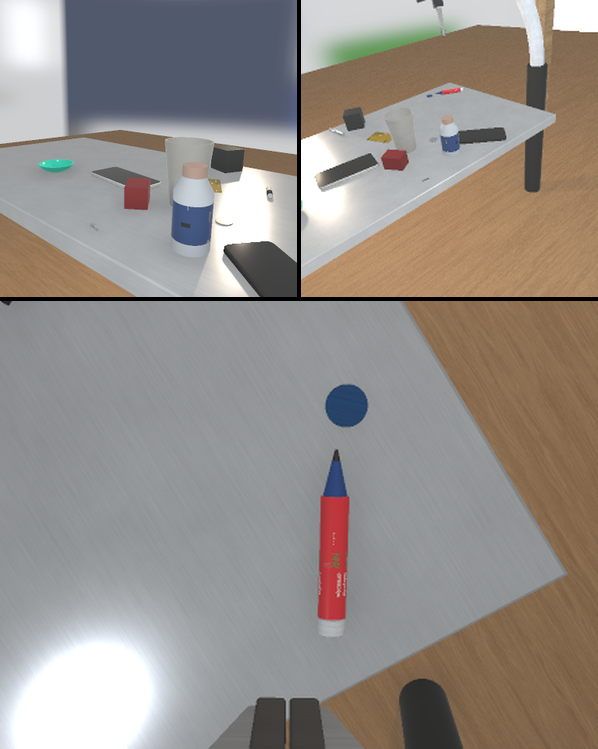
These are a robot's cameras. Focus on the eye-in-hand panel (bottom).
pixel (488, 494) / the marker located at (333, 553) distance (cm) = 9.7
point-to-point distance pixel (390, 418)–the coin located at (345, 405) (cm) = 2.7
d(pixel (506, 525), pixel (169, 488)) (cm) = 20.8
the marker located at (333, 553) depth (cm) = 32.7
